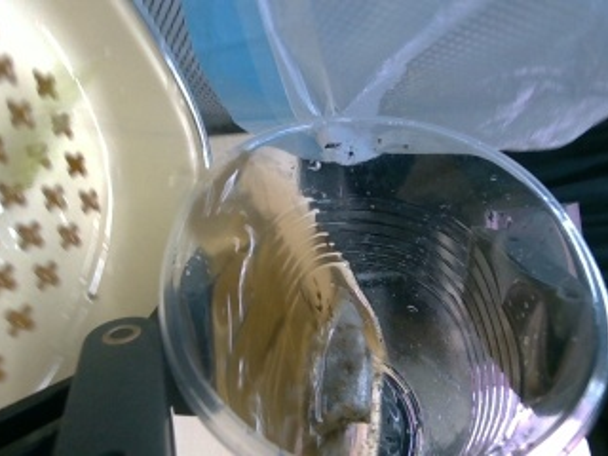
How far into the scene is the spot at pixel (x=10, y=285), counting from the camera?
Approximately 102 millimeters.
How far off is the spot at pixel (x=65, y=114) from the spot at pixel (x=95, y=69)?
Approximately 16 millimeters.
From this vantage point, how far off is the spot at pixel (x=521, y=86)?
Approximately 151 millimeters.
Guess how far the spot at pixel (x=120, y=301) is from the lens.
Approximately 124 millimeters.
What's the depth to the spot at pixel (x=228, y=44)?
Approximately 148 millimeters.
